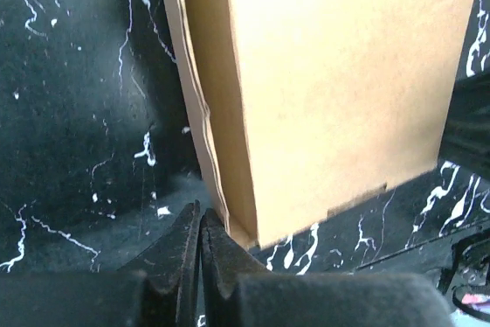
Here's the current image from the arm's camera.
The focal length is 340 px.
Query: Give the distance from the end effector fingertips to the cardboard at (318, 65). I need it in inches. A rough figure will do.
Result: 3
